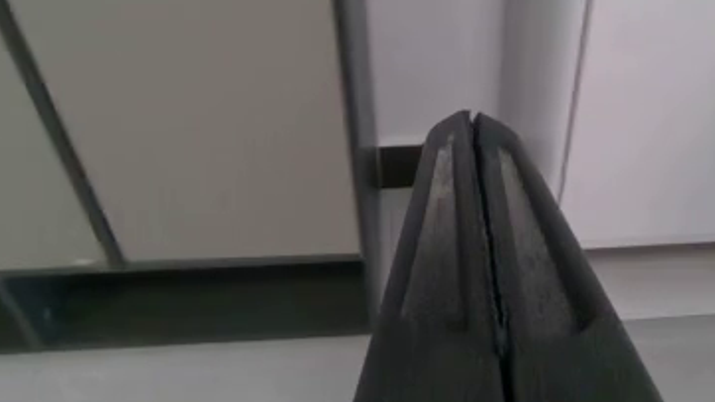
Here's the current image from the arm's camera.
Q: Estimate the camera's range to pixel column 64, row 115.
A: 0.418 m
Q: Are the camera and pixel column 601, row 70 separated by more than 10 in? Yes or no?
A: yes
